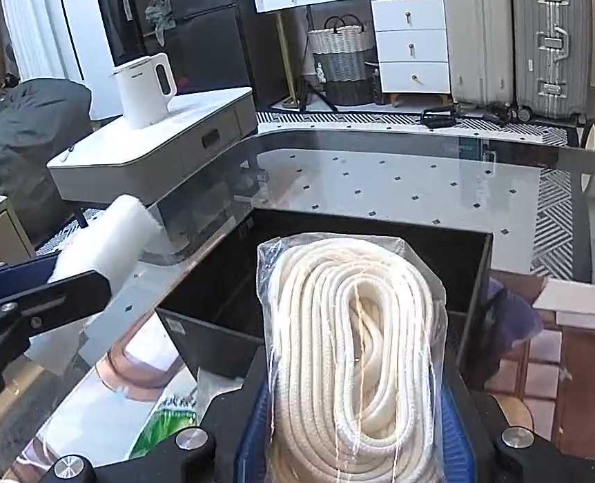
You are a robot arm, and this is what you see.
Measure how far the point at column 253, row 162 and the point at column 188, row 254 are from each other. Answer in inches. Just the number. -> 9.6
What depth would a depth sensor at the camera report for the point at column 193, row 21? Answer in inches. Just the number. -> 87.3
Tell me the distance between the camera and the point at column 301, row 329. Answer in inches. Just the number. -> 4.5
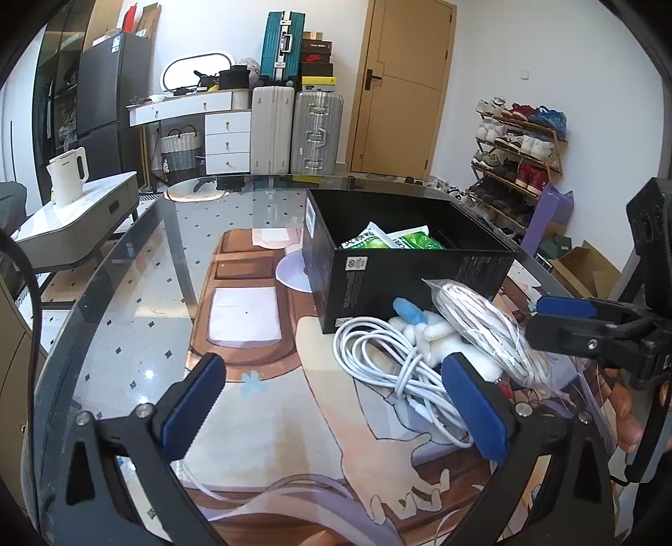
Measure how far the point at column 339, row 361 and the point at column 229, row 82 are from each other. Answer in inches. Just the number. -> 78.4
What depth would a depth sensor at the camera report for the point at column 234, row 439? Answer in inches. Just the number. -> 4.7
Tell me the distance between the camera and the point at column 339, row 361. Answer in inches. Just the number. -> 6.8
